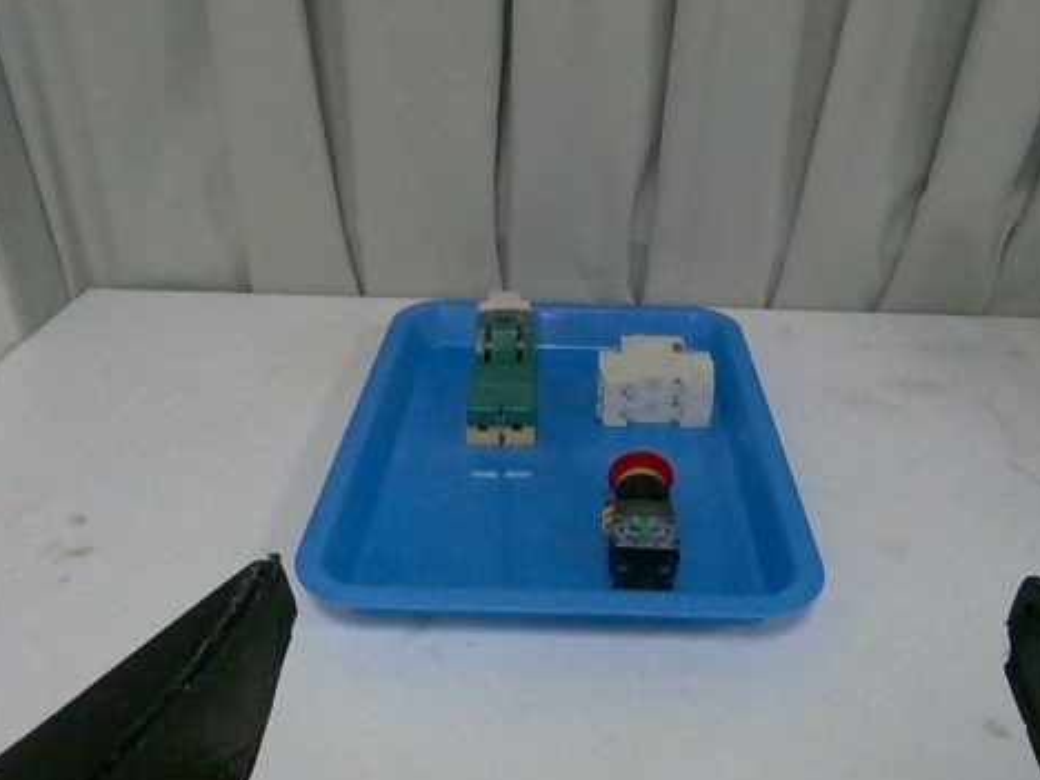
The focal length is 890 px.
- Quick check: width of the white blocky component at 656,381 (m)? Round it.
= 0.07
